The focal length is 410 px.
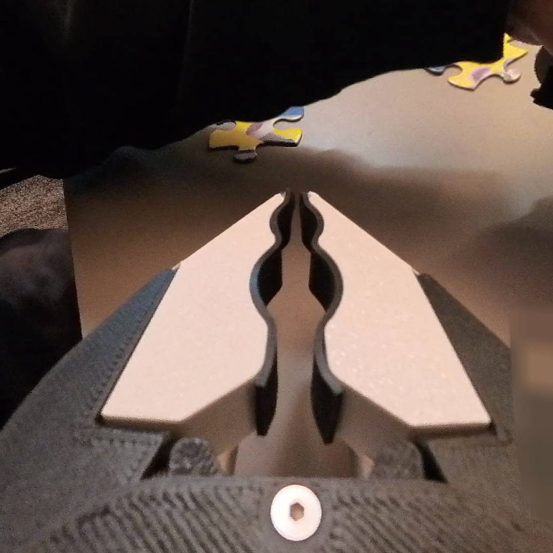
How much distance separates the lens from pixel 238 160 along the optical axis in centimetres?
25.2

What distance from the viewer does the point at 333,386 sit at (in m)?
0.07

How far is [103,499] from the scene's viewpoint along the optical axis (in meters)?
0.06

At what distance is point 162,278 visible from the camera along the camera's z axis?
0.315 feet

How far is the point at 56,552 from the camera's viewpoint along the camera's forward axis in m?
0.05

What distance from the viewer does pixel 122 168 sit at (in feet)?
0.88

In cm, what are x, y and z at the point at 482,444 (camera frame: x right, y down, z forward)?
(3.1, 2.5, 6.3)

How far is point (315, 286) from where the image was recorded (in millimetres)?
112

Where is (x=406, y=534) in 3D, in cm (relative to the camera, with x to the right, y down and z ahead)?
(1.6, 3.0, 5.1)

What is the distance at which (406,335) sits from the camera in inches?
3.13

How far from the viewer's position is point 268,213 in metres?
0.12

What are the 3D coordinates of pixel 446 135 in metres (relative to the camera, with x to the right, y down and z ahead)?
(0.104, -0.087, 0.233)
